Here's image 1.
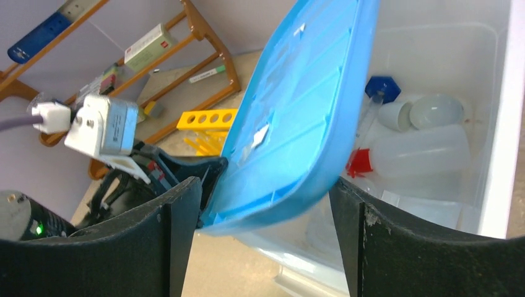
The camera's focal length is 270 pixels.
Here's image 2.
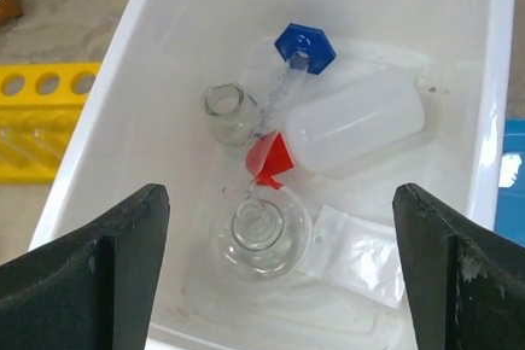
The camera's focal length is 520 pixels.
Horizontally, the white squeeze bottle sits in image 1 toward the right.
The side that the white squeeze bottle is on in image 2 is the right.
